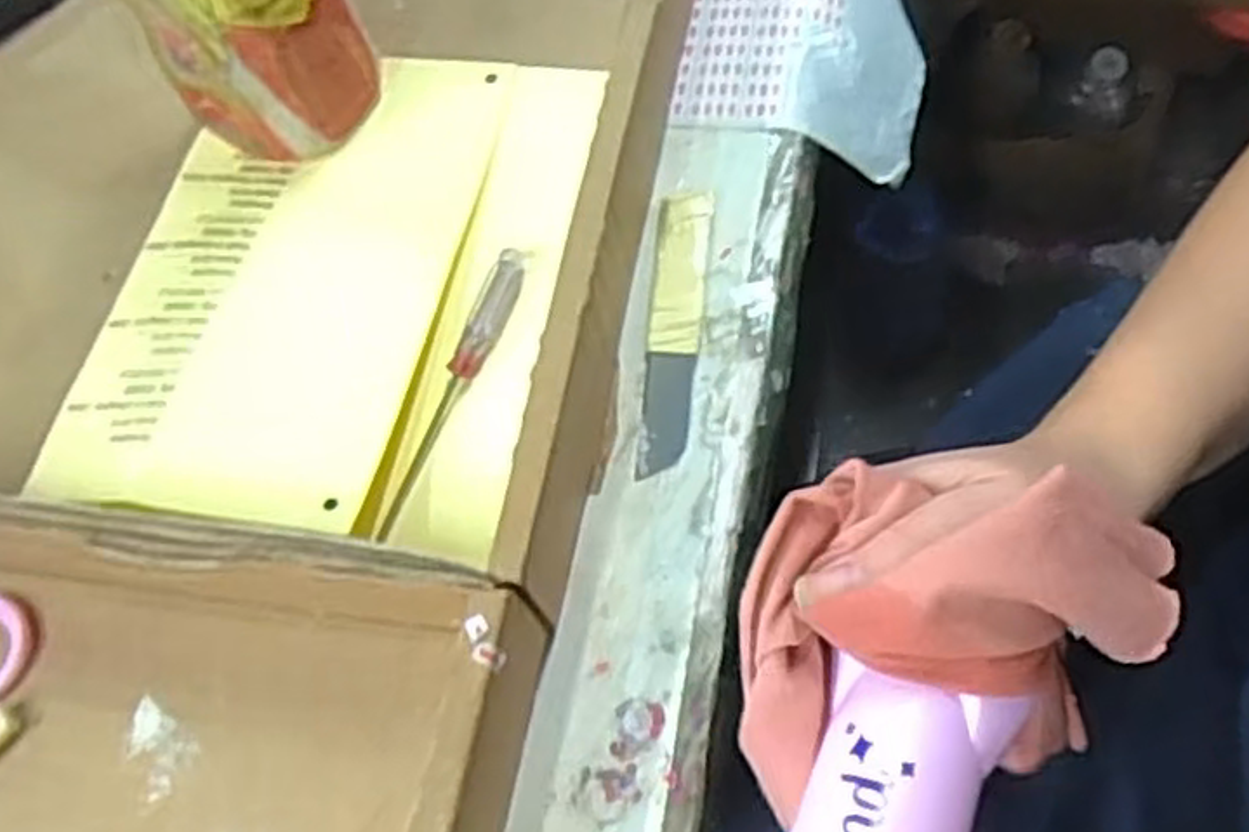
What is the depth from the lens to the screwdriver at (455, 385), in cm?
40.7
